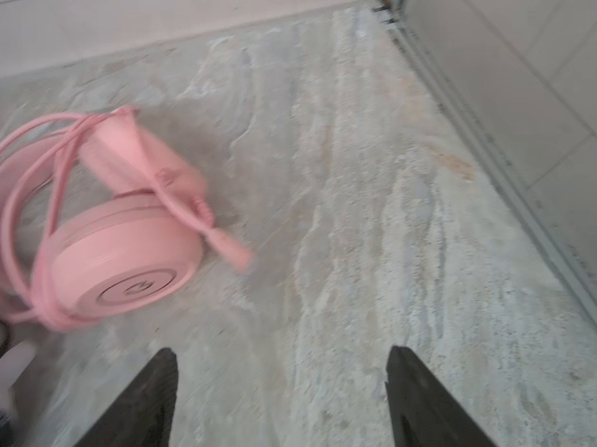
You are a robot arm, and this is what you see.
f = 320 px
distance from camera to the pink headset located at (117, 251): 0.20 m
L/R of the pink headset located at (117, 251) w.r.t. gripper: left
